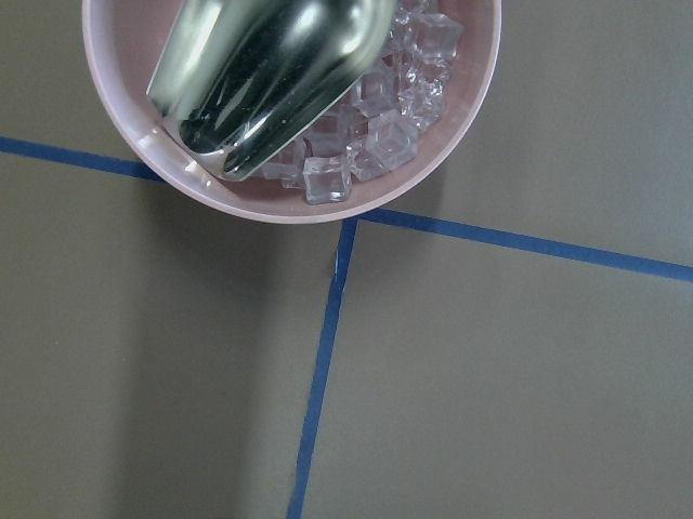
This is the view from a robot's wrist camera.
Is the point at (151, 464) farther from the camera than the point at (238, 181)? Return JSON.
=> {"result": true}
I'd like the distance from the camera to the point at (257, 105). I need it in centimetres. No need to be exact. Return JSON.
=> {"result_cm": 26}
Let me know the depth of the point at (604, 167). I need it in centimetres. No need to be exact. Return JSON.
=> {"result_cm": 34}
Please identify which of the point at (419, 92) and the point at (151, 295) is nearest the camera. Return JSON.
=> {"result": "point at (419, 92)"}
